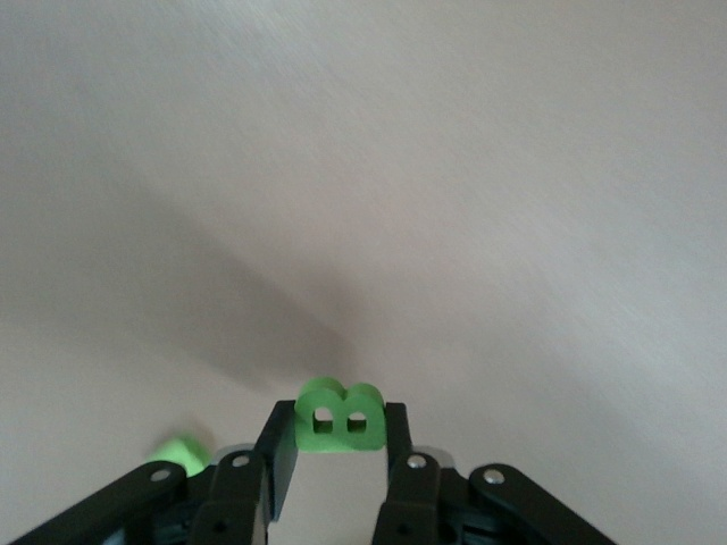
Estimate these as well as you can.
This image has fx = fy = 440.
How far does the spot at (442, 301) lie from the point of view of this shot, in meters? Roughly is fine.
It's roughly 0.18 meters from the lens.
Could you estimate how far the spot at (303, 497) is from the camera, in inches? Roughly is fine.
The spot at (303, 497) sits about 8 inches away.
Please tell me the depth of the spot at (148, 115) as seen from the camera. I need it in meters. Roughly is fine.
Depth: 0.17 meters.
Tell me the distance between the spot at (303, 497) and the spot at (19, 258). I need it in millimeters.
Straight line: 160 millimeters.
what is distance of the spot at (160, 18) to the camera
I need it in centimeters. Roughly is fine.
I'd estimate 16 centimeters.
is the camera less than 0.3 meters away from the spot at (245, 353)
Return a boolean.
True
